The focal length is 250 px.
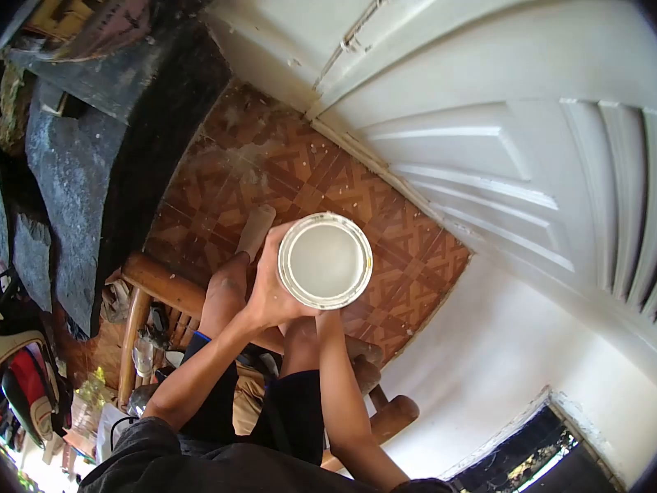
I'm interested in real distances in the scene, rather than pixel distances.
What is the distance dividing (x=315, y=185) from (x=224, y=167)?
345 millimetres

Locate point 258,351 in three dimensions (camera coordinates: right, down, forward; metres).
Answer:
(-0.242, 0.364, 0.799)

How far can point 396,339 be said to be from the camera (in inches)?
49.96

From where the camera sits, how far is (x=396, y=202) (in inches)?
39.59

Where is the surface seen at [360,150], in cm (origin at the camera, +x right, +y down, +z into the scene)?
(10.9, -32.8, 82.0)

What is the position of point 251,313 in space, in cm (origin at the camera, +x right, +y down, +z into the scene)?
(-10.7, 9.4, 33.2)

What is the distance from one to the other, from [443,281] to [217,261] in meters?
1.070

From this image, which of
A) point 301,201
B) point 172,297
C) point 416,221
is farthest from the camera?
point 416,221

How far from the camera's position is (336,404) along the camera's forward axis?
0.384m

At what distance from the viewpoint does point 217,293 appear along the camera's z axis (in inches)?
19.13

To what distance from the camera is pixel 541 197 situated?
11.42 inches

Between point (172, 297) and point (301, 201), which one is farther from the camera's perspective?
point (301, 201)

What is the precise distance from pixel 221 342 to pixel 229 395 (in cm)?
23.3

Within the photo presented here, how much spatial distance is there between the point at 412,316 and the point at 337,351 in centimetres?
92.3

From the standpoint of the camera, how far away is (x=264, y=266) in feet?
1.076

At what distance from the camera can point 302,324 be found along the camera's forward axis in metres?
0.598

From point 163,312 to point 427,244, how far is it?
3.616ft

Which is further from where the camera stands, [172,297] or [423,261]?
[423,261]

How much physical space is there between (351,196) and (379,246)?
24.5 cm

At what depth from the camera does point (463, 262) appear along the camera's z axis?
3.963 ft

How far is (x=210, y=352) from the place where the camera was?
0.318 meters

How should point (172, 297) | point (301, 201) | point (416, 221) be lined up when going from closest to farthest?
point (172, 297) → point (301, 201) → point (416, 221)

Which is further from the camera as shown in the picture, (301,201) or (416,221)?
(416,221)
